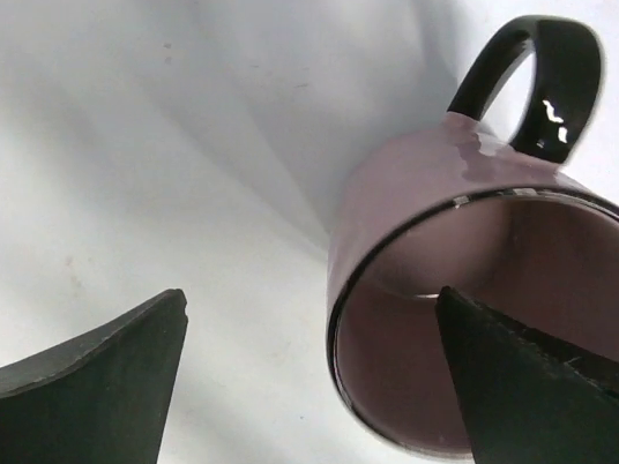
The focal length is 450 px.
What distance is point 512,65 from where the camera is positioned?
140 mm

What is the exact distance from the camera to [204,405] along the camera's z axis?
24.9 centimetres

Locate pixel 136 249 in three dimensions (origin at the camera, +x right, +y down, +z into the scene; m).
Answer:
(-0.080, 0.008, 0.209)

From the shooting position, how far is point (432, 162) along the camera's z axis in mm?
134

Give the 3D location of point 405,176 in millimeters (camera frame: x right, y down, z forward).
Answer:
(28, -17, 135)

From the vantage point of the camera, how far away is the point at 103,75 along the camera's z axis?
0.18 meters

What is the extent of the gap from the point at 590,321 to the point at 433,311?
0.07 meters

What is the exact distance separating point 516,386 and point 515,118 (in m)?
0.13

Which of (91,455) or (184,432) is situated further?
(184,432)

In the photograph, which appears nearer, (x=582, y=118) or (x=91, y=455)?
(x=91, y=455)

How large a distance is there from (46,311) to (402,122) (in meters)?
0.19

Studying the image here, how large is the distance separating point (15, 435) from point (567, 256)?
0.529 ft

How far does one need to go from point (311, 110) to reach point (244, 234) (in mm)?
62

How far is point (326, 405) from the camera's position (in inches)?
9.77

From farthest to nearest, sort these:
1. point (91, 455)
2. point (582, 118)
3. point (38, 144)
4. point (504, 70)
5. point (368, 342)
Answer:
point (38, 144) → point (368, 342) → point (504, 70) → point (582, 118) → point (91, 455)

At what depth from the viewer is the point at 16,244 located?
209 millimetres

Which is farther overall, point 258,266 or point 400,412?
point 258,266

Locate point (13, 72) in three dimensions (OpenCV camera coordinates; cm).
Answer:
(-11.6, -6.2, 17.8)

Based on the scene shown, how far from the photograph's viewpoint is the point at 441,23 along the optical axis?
0.551ft

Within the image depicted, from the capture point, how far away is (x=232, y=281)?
215 millimetres

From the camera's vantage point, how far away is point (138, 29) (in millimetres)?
170

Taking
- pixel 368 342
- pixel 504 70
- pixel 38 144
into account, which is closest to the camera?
pixel 504 70
